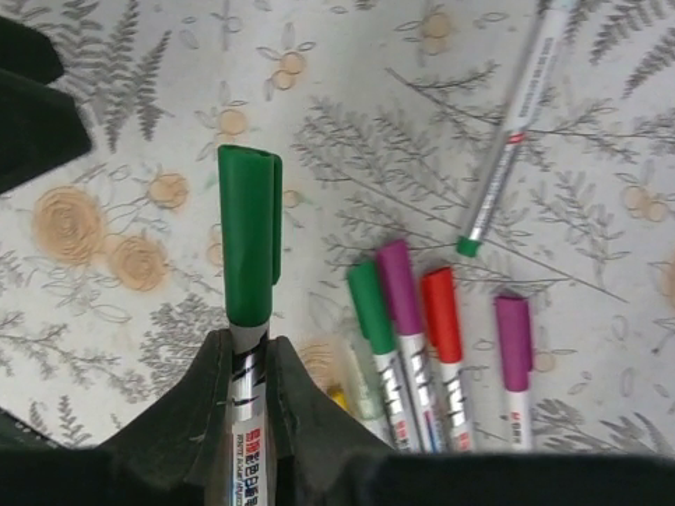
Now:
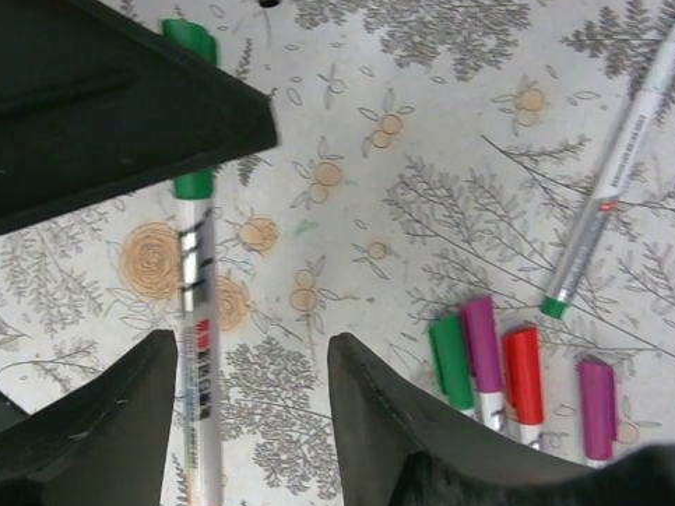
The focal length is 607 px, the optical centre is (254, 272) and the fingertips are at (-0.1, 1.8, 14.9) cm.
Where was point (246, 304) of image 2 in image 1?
[165, 263]
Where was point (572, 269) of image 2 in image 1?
[483, 206]
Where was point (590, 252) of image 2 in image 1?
[501, 186]
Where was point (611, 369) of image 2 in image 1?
[526, 302]
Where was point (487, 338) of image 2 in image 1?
[403, 282]
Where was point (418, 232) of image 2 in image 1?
[329, 177]
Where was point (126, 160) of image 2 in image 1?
out of view
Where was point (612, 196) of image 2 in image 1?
[521, 127]
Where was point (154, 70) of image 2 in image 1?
out of view
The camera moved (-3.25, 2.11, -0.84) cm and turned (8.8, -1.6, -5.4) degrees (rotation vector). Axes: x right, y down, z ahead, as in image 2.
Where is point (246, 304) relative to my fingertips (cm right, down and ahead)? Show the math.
In image 1: (165, 263)
Lens distortion: small
Without the rotation = (165, 263) rotated by (-8.8, 1.6, 5.4) degrees = (178, 349)
Parallax in x = 178 - 246 = -68 px
Pixels from centre = 178 - 254 = -76 px
Depth = (focal length × move right - pixels from centre × move ahead) / parallax = (607 × (-3.25) - (-76) × (-0.84)) / (-68) = (-1972.75 - 63.84) / (-68) = -2036.59 / (-68) = 29.9 cm
Right of the camera = (x - centre x) × depth / focal length = (246 - 254) × 29.9 / 607 = -0.4 cm
Down from the camera = (y - centre y) × depth / focal length = (304 - 272) × 29.9 / 607 = 1.6 cm
From the fingertips = (right, down, depth) - fingertips = (-0.4, 1.6, 29.9) - (-0.1, 1.8, 14.9) = (-0.3, -0.2, 15.0) cm
Is that point where the fingertips would close? no
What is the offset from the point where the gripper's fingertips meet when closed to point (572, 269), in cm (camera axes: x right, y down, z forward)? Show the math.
In image 1: (483, 206)
Lens distortion: small
Without the rotation = (483, 206) rotated by (-8.8, 1.6, 5.4) degrees = (503, 322)
Parallax in x = 503 - 572 = -69 px
Pixels from centre = 503 - 254 = 249 px
Depth = (focal length × move right - pixels from centre × move ahead) / parallax = (607 × (-3.25) - 249 × (-0.84)) / (-69) = (-1972.75 - (-209.16)) / (-69) = -1763.59 / (-69) = 25.6 cm
Right of the camera = (x - centre x) × depth / focal length = (572 - 254) × 25.6 / 607 = 13.4 cm
Down from the camera = (y - centre y) × depth / focal length = (269 - 272) × 25.6 / 607 = -0.1 cm
From the fingertips = (right, down, depth) - fingertips = (13.4, -0.1, 25.6) - (-0.1, 1.8, 14.9) = (13.5, -1.9, 10.7) cm
Is that point where the fingertips would close? no
